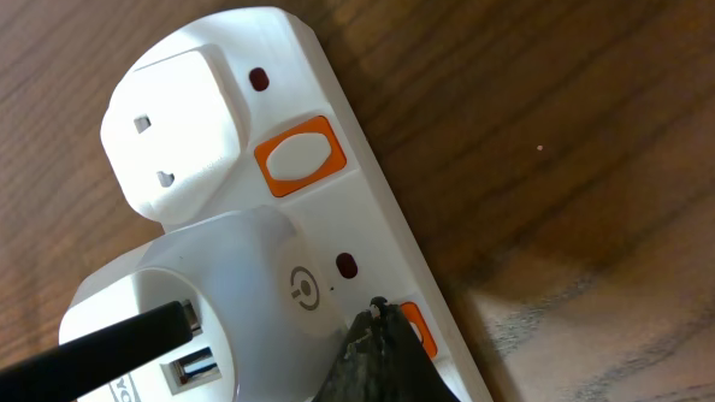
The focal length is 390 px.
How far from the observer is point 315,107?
0.356ft

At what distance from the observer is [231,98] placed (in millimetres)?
109

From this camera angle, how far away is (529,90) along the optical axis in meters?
0.107

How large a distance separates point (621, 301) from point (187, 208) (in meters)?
0.126

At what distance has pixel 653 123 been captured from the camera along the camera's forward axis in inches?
3.84

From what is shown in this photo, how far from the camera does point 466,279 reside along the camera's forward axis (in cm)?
11.8

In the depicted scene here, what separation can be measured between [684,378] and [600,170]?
5.9 centimetres

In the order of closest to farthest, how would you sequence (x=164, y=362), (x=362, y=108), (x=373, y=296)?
(x=164, y=362) → (x=373, y=296) → (x=362, y=108)

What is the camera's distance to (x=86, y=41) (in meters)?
0.165

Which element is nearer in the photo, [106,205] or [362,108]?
[362,108]

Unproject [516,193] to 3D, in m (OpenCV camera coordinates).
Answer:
(0.046, -0.002, 0.111)

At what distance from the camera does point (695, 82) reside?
0.094 metres

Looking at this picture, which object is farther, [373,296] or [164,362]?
[373,296]

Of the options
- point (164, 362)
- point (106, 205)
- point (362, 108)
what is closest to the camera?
point (164, 362)

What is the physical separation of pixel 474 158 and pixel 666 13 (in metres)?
0.057

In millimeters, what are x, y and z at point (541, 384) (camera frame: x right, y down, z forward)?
(54, 54, 114)

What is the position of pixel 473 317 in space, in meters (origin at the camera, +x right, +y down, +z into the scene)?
(0.036, 0.036, 0.119)

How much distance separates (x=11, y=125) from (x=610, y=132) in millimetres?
250

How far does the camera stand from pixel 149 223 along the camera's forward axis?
16.2 cm

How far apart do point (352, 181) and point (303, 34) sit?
0.157 ft

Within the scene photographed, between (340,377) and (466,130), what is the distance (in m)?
0.079

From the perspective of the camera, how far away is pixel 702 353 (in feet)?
0.325
